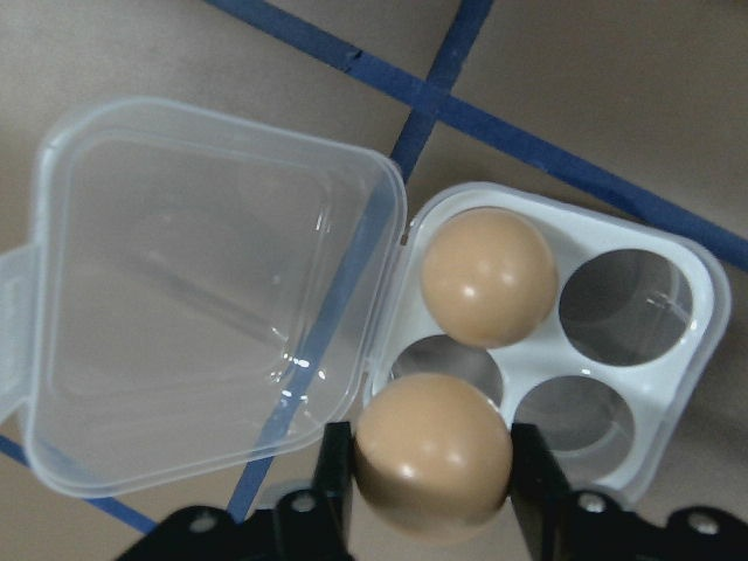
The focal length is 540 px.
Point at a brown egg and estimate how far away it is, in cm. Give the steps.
Location: (489, 279)
Edge pixels: (439, 229), (536, 325)
Apparent span = √((536 − 439)² + (325 − 229)²) = 136 px
True span ≈ 4.2 cm
Depth = focal length × true span / apparent span = 540 × 4.2 / 136 = 16.7 cm
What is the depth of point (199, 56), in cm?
20.9
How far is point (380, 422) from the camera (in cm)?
14.6
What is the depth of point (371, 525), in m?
0.245
